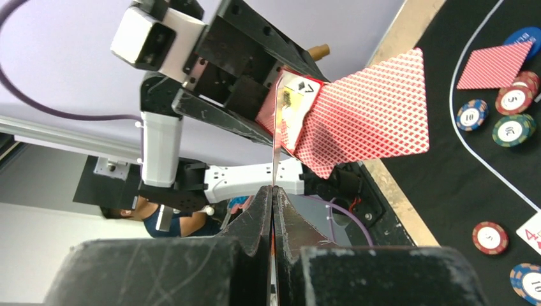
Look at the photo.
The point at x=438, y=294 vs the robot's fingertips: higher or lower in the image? lower
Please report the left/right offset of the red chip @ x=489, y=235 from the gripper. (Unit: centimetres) 27.6 cm to the right
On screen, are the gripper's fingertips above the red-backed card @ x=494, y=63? no
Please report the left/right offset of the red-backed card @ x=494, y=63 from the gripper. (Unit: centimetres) 31.9 cm to the right
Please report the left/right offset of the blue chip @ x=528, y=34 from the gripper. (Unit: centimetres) 34.1 cm to the right
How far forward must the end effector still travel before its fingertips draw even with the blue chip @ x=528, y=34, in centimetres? 28.8 cm
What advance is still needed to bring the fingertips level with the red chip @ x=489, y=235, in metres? 0.084 m
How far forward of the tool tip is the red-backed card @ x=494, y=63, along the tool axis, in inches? 11.2 in
